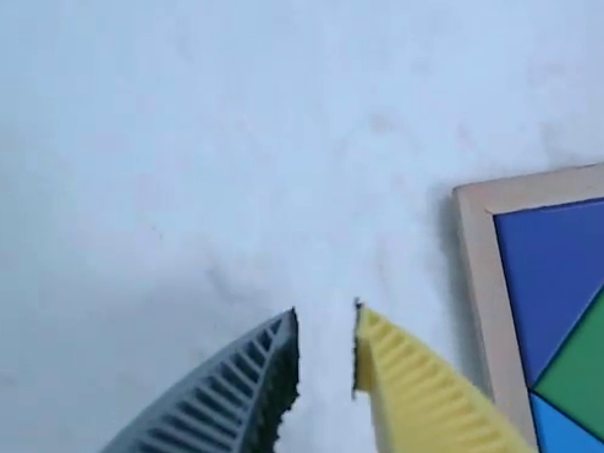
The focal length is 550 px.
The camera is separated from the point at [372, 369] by 4.4 inches.
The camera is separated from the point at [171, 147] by 6.9 inches.
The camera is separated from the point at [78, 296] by 6.8 inches.
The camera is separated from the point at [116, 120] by 7.0 inches.
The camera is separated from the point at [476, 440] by 3.5 inches.
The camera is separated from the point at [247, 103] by 6.9 inches.
